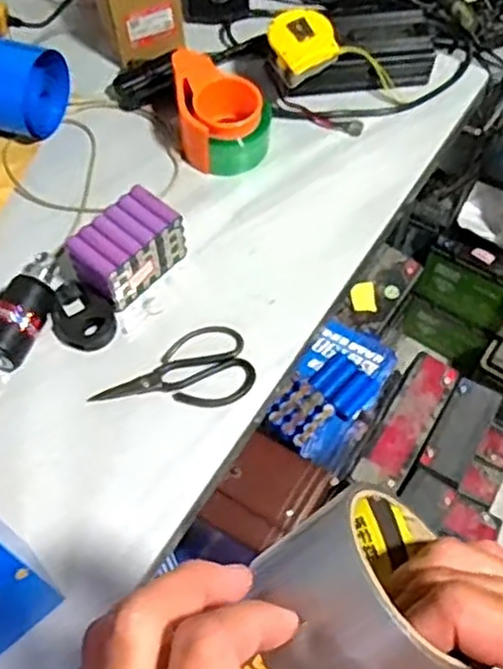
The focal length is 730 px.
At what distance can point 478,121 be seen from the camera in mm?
1070

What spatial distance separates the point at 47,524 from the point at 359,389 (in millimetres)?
465

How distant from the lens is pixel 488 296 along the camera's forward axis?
1.375m

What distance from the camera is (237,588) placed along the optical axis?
29.0 cm

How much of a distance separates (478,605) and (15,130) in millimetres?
774

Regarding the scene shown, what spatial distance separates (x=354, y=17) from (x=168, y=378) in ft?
1.807

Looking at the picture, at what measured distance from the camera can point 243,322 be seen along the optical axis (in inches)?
30.51

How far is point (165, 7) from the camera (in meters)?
0.929

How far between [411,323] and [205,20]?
78.3cm

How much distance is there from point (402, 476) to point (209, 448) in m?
0.500

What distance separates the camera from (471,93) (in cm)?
95.6

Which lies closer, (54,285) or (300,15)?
(54,285)

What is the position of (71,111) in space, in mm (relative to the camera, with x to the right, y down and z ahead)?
(-229, -284, 923)

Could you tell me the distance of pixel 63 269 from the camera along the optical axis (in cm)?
78.3

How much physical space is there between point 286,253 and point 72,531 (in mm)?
380

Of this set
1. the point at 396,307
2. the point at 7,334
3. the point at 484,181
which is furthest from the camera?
the point at 484,181

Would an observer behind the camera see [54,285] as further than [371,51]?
No

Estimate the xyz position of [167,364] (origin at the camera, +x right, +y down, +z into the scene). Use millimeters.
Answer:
(-88, 31, 749)

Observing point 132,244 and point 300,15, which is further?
point 300,15

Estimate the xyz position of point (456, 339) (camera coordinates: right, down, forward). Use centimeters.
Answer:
(42.7, 1.1, 153.5)

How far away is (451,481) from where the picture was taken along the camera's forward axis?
3.605 feet

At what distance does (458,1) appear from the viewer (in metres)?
1.062

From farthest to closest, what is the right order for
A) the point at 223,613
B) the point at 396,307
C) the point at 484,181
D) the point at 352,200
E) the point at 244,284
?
the point at 484,181
the point at 396,307
the point at 352,200
the point at 244,284
the point at 223,613
